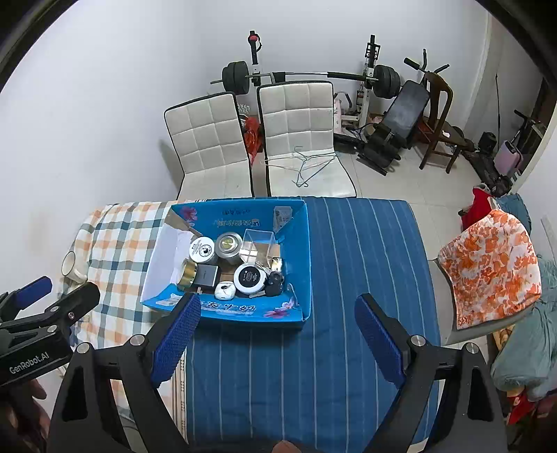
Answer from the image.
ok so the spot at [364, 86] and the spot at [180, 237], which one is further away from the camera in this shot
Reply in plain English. The spot at [364, 86] is further.
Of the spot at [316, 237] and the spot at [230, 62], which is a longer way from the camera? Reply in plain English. The spot at [230, 62], it's more distant.
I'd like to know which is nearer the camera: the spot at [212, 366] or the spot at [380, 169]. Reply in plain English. The spot at [212, 366], I think.
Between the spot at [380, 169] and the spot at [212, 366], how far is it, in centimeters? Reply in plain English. Close to 182.1 centimetres.
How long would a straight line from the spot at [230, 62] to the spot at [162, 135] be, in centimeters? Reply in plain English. Best guess: 107.3 centimetres.
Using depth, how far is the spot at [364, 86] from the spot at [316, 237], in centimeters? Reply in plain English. The distance is about 173.9 centimetres.
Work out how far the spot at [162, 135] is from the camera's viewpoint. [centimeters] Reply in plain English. The spot at [162, 135] sits about 110.5 centimetres away.
